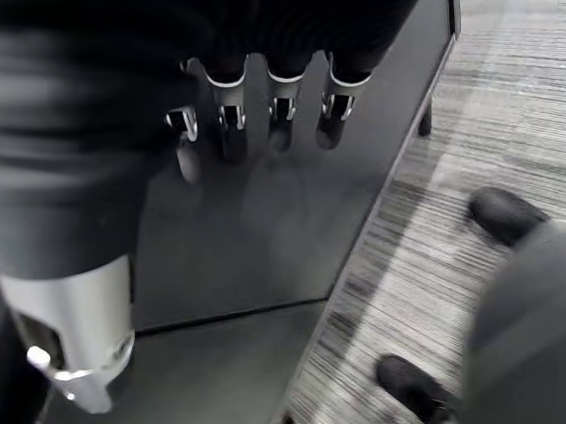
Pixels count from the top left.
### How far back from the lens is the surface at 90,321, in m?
0.067

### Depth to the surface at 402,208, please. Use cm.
63.4

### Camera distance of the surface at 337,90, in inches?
5.4

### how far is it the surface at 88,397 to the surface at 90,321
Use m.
0.025

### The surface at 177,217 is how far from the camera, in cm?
17.9

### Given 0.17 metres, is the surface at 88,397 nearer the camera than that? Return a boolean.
True

